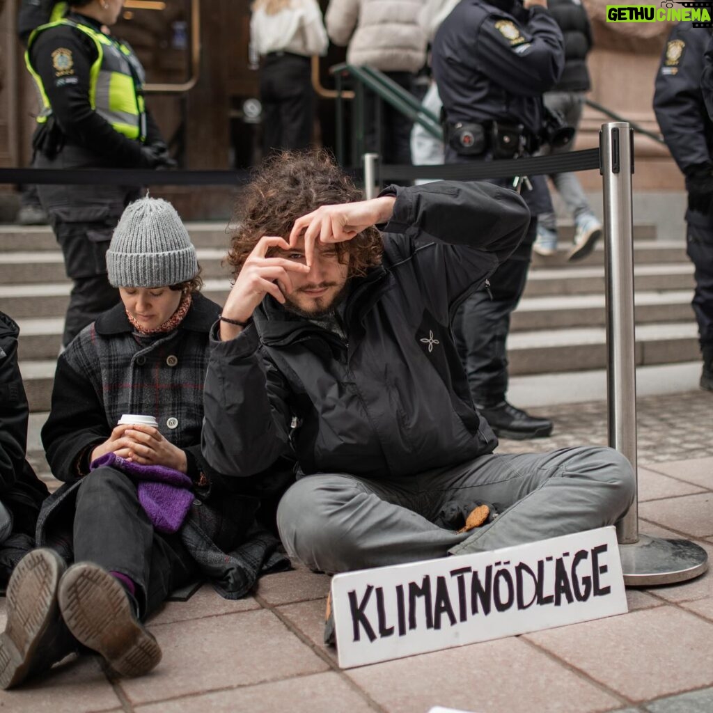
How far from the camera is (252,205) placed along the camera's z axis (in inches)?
112

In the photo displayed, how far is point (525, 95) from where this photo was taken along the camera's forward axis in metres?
4.74

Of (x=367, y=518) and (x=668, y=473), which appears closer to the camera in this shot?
(x=367, y=518)

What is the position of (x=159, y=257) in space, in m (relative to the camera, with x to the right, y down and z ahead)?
(-0.54, -0.27, 2.93)

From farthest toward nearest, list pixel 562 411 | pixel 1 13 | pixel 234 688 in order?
pixel 1 13
pixel 562 411
pixel 234 688

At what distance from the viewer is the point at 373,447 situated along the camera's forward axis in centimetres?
281

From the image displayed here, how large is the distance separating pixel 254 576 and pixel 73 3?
2736mm

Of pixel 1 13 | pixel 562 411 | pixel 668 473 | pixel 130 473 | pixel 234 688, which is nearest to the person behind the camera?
pixel 234 688

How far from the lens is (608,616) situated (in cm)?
265

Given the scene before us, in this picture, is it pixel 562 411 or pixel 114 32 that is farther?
pixel 114 32

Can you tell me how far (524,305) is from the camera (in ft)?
21.9

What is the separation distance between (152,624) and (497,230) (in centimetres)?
135

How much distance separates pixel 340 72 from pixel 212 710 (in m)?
6.39

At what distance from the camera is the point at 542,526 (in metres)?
2.65

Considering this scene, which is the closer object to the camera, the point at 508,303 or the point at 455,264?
the point at 455,264

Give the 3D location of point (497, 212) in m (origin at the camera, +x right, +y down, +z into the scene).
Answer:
(0.37, -0.38, 2.80)

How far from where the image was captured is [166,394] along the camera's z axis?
119 inches

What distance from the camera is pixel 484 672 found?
234 centimetres

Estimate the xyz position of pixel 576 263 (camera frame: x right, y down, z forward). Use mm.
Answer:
(1534, -649, 7445)

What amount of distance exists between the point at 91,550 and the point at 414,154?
5114 mm

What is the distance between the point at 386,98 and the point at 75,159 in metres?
2.80

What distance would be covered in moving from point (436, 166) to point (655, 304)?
10.2 ft

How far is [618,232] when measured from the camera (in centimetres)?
297
